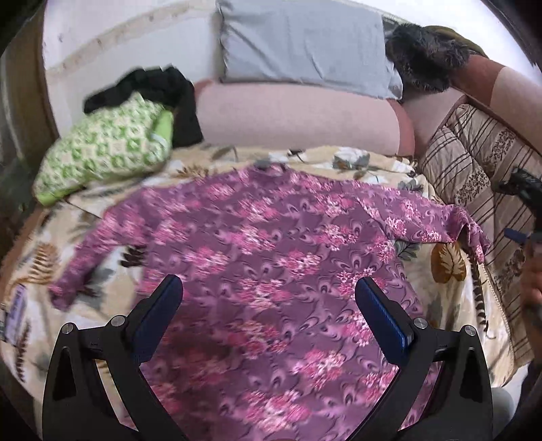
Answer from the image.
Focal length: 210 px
Operator: whats closer to the camera the spot at pixel column 297, row 330 or the spot at pixel column 239, row 371
Answer in a sentence.
Robot: Pretty sure it's the spot at pixel column 239, row 371.
Operator: whats closer to the camera the spot at pixel column 303, row 197 or the spot at pixel column 245, row 288
Answer in a sentence.
Robot: Pretty sure it's the spot at pixel column 245, row 288.
Operator: whats closer to the camera the spot at pixel column 295, row 163 or the spot at pixel column 400, row 297
Answer in a sentence.
Robot: Pretty sure it's the spot at pixel column 400, row 297.
Operator: How far back from the lens is the spot at pixel column 143, row 242? A rough figure will do. Tell me briefly.
Robot: 34 cm from the camera.
